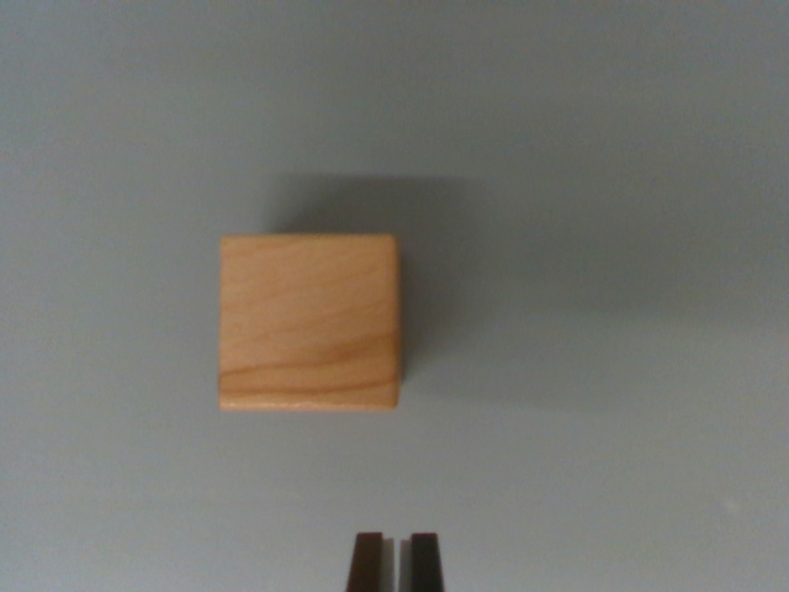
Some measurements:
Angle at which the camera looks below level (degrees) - 88°
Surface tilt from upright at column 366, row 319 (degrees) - 90°
